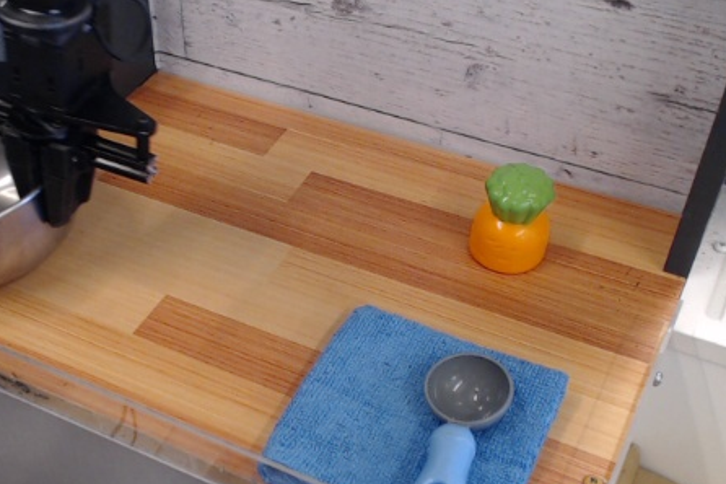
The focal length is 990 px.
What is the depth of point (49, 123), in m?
0.46
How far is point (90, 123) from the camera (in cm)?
43.3
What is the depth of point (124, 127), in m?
0.43
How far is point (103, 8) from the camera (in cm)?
43.4
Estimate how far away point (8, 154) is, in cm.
45.6
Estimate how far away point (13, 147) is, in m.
0.45
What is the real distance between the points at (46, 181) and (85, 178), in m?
0.02
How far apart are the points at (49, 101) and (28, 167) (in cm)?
4.1
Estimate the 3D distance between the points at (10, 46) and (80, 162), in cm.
6.0
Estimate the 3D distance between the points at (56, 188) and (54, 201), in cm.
0.9
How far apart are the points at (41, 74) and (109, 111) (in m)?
0.03
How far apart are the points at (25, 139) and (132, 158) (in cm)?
5.0
